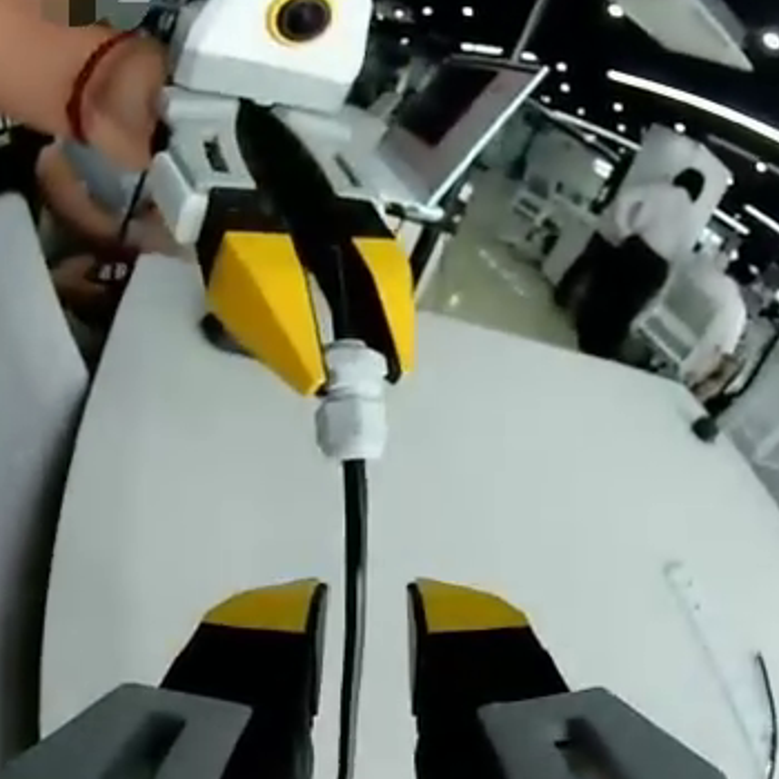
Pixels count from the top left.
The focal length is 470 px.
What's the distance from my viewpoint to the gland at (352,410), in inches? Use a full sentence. The gland at (352,410) appears at a camera distance of 5 in.
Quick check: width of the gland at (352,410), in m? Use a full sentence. Measured across, the gland at (352,410) comes to 0.02 m.
